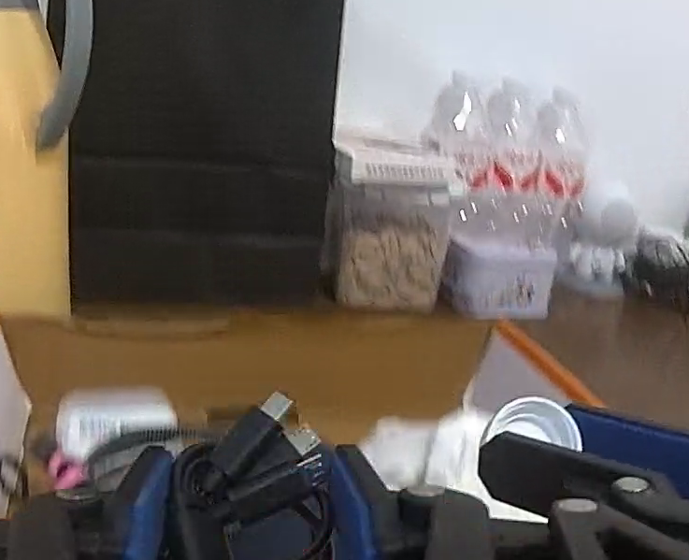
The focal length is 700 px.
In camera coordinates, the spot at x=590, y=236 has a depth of 79.7 cm.
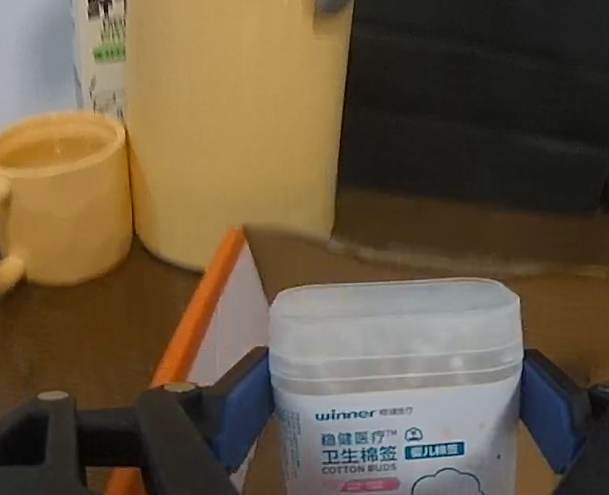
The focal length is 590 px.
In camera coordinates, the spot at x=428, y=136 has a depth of 44.6 cm.
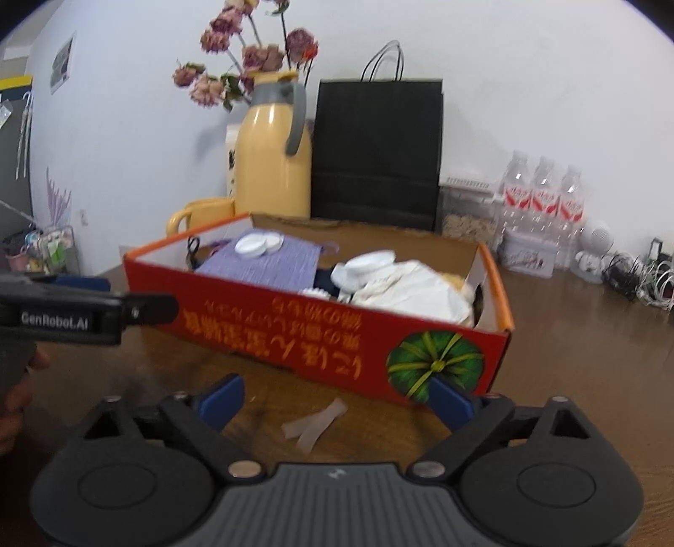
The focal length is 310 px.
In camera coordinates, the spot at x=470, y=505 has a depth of 4.3 cm.
